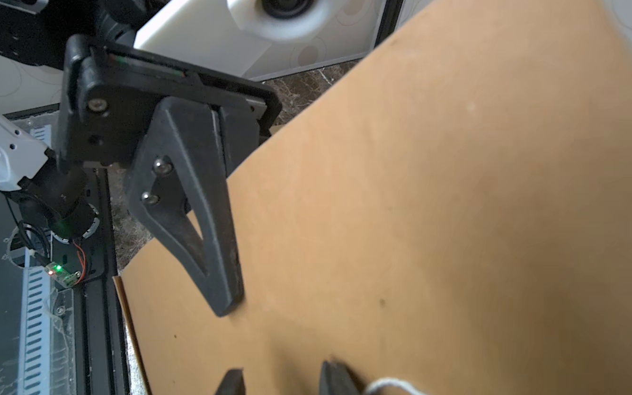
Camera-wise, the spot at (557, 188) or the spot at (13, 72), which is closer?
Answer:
spot at (557, 188)
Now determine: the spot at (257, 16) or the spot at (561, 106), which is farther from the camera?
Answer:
spot at (257, 16)
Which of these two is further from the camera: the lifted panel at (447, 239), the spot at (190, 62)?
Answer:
spot at (190, 62)
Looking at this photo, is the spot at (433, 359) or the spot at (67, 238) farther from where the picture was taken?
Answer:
spot at (67, 238)
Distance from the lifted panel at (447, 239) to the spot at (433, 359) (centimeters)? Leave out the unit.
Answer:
2.7
